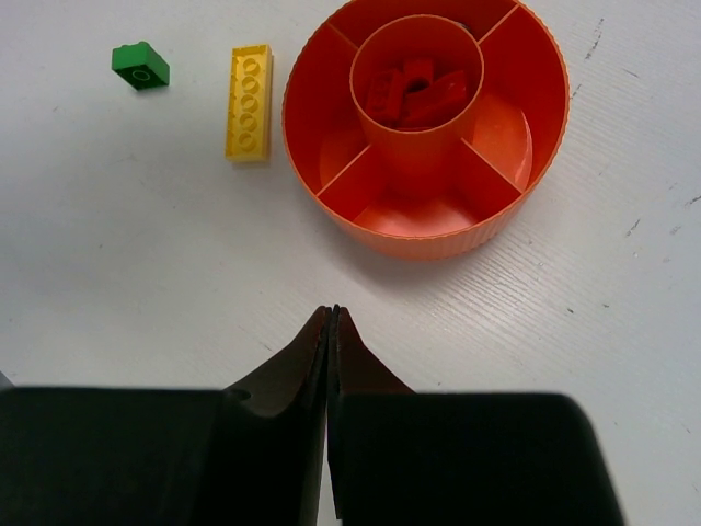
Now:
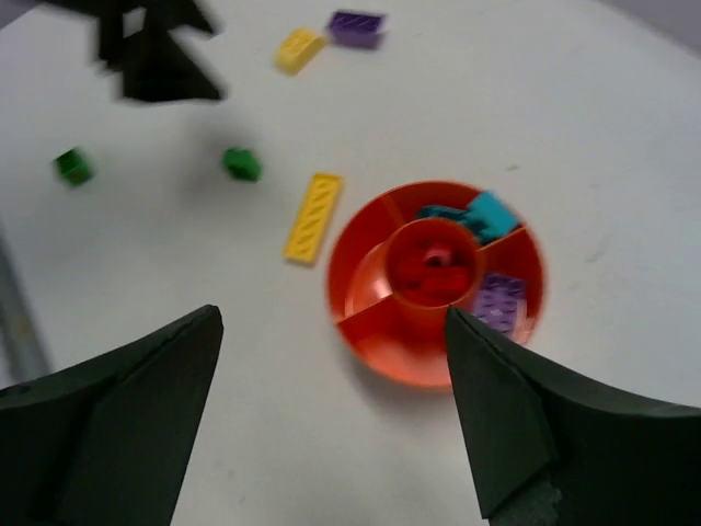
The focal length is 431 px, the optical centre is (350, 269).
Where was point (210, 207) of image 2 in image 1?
[122, 133]
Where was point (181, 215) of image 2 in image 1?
[90, 154]
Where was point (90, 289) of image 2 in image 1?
[15, 274]
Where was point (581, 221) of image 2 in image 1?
[565, 9]
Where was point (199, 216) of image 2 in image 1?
[113, 148]
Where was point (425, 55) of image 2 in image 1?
out of view
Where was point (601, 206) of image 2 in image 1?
out of view
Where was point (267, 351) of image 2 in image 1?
[246, 273]
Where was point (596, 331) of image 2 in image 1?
[615, 130]
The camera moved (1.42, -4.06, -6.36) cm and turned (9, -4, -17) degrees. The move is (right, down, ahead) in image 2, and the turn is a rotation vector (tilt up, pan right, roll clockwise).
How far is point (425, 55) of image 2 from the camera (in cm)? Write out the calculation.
Same point in image 1: out of view, so can't triangulate
Estimated depth ~ 48.4 cm
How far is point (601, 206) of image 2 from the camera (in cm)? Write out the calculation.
Same point in image 1: out of view, so can't triangulate
Estimated depth ~ 38.3 cm
